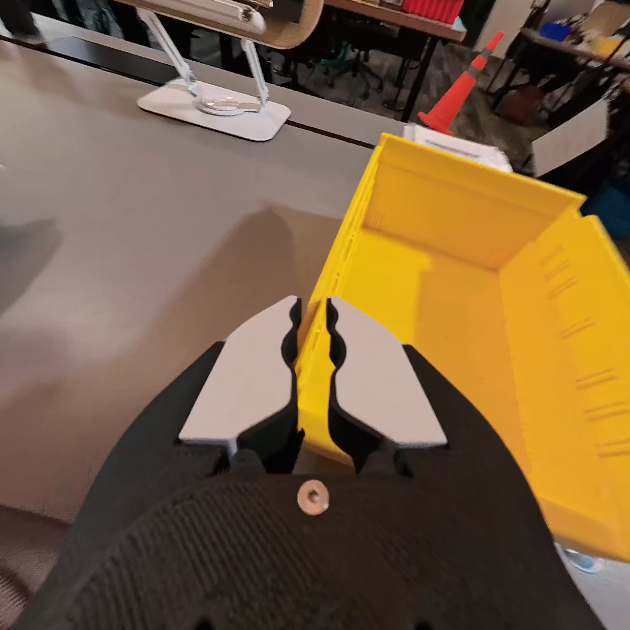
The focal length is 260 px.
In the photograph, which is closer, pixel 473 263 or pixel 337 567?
pixel 337 567

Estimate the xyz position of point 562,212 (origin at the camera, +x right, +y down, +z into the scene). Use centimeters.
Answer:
(25.5, -10.6, 27.3)

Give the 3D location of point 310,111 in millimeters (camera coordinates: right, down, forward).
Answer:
(-8, -411, 534)

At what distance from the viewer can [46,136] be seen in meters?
0.344

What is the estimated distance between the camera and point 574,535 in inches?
5.37

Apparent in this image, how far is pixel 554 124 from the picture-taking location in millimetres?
3285

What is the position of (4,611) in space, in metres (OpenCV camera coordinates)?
(-0.148, 0.141, 0.126)

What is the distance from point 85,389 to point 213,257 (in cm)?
15.5

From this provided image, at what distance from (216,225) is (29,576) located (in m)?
0.292

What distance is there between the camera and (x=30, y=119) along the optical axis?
359 millimetres

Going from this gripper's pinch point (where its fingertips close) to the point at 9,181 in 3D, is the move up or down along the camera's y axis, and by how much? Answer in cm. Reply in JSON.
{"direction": "up", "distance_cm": 13.9}

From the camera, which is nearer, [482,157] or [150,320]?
[150,320]

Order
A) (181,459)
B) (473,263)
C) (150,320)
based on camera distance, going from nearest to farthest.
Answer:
(181,459) < (150,320) < (473,263)

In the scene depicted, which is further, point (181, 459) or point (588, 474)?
point (588, 474)

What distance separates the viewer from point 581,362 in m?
0.196

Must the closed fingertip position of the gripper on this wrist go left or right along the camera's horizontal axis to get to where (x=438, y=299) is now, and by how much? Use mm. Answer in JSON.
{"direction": "right", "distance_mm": 136}

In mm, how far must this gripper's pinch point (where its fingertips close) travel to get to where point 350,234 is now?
92

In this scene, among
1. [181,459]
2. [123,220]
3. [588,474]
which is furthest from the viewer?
[123,220]

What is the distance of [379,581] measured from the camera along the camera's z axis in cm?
4.1

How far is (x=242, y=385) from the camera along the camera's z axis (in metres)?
0.079

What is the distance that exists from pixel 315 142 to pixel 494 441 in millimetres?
520

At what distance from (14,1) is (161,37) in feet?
1.206

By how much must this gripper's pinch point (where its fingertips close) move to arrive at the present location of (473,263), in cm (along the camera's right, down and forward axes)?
(20.1, -5.8, 18.9)

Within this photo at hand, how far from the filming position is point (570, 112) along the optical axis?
10.396 ft

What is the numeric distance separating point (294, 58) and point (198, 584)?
2.689 m

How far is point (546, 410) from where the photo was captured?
0.673ft

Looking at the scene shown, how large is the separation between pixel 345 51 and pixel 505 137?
197.3cm
